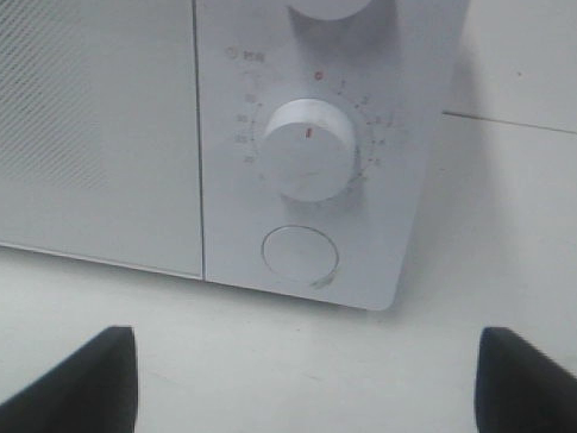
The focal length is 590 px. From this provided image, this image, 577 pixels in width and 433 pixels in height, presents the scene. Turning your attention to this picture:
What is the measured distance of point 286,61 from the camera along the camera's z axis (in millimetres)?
217

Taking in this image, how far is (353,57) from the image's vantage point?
0.693ft

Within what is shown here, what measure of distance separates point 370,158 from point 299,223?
46 mm

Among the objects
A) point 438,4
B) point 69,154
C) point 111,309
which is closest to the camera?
point 438,4

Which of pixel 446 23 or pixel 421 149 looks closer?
pixel 446 23

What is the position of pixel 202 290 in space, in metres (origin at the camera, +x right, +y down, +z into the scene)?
(-0.045, 0.039, 0.314)

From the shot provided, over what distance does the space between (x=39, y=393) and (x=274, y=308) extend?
0.221 m

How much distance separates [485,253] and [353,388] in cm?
13.5

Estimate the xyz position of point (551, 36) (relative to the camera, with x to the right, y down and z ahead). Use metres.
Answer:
(0.292, -0.200, 0.653)

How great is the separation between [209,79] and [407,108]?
0.076 m

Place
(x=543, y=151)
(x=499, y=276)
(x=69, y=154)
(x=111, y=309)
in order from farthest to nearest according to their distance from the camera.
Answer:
(x=543, y=151), (x=499, y=276), (x=111, y=309), (x=69, y=154)

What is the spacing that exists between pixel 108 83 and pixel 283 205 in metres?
0.086

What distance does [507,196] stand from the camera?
407 mm

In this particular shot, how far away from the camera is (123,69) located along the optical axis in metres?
0.233

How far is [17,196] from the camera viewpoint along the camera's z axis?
286 mm

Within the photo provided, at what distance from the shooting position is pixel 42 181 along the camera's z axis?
0.277 m

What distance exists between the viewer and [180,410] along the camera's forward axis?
0.258 meters

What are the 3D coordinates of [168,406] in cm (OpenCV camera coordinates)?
(-5.2, 8.2, 26.0)

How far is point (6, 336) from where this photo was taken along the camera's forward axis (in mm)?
282

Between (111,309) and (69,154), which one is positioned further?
(111,309)

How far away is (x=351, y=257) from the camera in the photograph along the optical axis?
269mm

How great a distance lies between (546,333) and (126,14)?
0.254m

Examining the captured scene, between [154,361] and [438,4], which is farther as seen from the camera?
[154,361]
